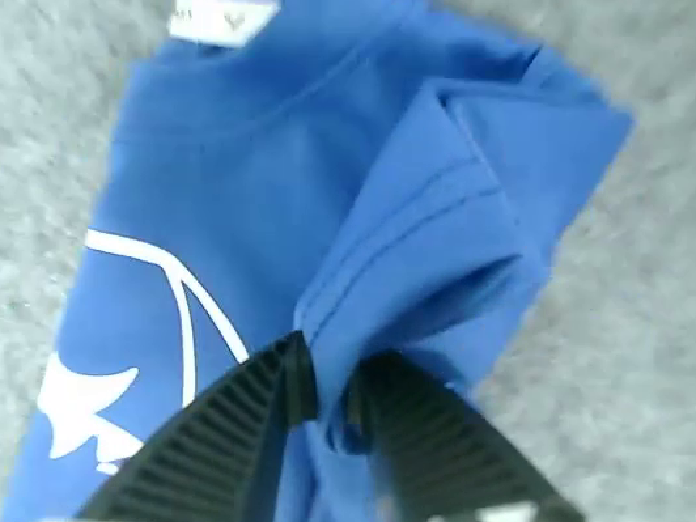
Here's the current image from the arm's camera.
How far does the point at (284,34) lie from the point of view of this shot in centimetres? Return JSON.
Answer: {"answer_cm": 14.0}
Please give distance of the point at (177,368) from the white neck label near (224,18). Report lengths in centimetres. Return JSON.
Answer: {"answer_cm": 9.1}
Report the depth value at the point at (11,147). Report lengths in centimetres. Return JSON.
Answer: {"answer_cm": 18.6}
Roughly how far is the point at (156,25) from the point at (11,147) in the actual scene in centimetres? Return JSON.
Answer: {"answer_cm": 6.0}
